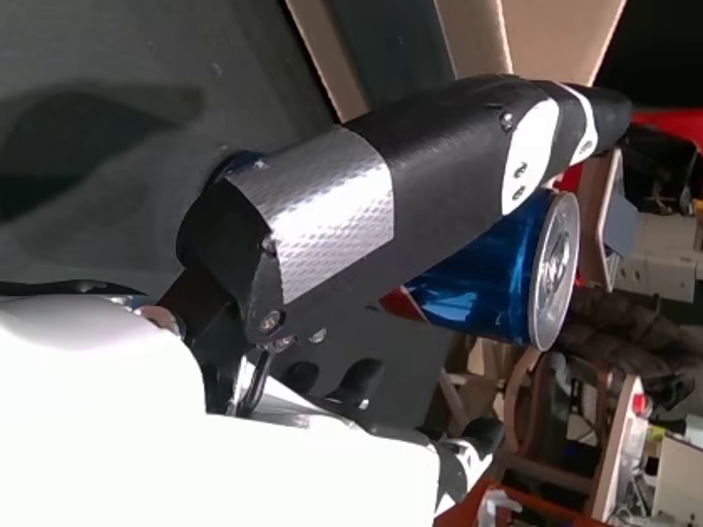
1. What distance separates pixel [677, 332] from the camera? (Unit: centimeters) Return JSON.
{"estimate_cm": 213.8}
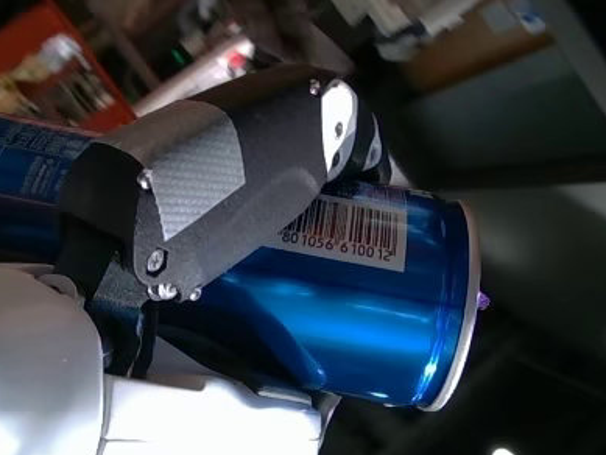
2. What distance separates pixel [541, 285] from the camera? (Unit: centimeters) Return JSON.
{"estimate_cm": 485.9}
